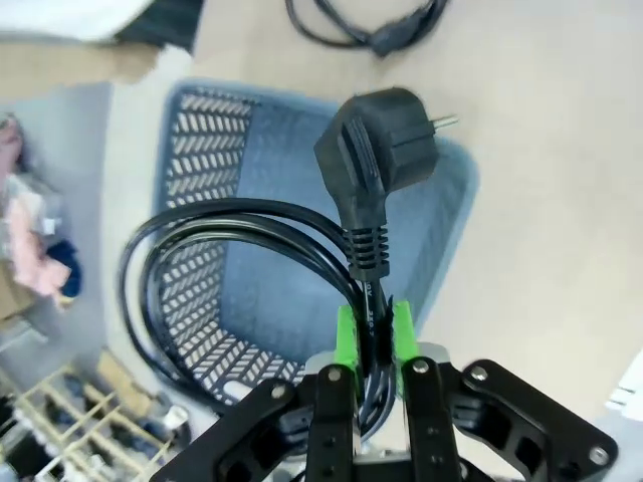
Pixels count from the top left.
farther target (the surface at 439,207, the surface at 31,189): The surface at 31,189
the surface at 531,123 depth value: 0.276 metres
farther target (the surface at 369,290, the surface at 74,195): The surface at 74,195
